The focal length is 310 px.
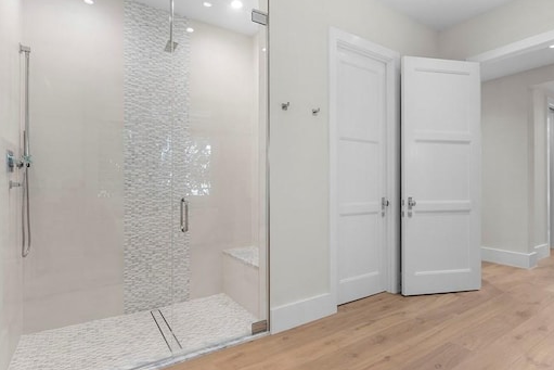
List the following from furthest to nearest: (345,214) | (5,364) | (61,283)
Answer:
1. (345,214)
2. (61,283)
3. (5,364)

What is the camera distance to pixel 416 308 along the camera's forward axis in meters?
2.82

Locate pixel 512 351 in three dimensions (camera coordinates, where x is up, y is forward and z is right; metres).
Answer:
(-1.11, 2.09, 1.57)

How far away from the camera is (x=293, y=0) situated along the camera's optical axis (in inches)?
99.3

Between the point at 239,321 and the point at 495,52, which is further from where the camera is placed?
the point at 495,52

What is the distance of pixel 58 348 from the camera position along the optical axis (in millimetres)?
2091

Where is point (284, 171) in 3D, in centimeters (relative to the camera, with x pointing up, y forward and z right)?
(10, 248, 6)

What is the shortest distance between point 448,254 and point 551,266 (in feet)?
7.18

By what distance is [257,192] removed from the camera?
99.1 inches

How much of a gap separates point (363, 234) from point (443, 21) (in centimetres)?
260

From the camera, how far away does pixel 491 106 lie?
185 inches

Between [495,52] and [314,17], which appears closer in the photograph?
[314,17]

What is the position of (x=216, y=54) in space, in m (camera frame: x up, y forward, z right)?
(1.19, 2.80, -0.56)

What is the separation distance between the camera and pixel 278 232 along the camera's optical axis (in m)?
2.44

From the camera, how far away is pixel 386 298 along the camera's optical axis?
3.07m

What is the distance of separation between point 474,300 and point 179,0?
3.81 metres

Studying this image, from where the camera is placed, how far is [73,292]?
2408mm

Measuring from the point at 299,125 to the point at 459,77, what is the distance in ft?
6.43

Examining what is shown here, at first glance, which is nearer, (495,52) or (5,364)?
(5,364)

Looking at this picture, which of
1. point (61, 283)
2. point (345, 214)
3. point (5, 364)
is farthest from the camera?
point (345, 214)

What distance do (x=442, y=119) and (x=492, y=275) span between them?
6.97ft

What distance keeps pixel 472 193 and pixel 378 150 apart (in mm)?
1104

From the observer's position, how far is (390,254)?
323 centimetres
